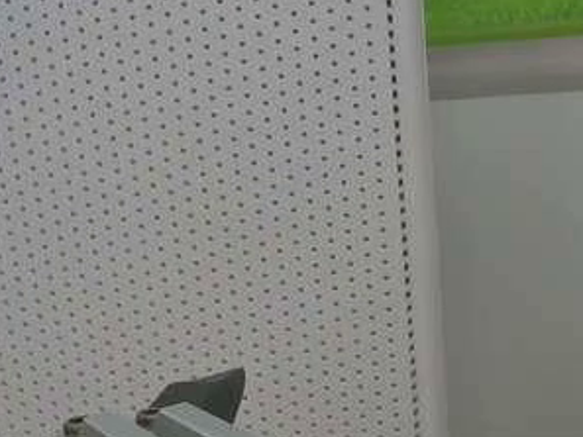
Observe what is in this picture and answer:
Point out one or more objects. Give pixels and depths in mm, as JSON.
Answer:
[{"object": "tall white perforated appliance", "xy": [152, 198], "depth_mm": 778}]

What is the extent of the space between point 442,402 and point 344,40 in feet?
1.247

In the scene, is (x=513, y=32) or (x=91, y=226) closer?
(x=91, y=226)

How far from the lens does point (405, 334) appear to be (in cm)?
75.7

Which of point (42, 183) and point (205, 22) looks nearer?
point (205, 22)

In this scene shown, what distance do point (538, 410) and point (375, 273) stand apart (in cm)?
69.8

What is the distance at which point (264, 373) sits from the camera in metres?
0.795

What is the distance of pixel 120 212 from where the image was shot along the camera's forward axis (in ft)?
2.583

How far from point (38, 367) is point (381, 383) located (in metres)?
0.359

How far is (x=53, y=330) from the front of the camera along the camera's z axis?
83.0 cm

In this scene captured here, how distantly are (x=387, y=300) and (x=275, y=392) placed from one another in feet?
0.500

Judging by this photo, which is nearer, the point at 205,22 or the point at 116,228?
the point at 205,22

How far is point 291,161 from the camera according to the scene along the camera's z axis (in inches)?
29.18

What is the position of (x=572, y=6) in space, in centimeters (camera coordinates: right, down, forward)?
(42.8, -32.5, 113.1)

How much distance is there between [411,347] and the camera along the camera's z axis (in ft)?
2.500

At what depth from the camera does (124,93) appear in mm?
759

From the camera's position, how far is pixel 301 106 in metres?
0.728

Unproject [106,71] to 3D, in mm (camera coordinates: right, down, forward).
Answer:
(-173, -140, 758)
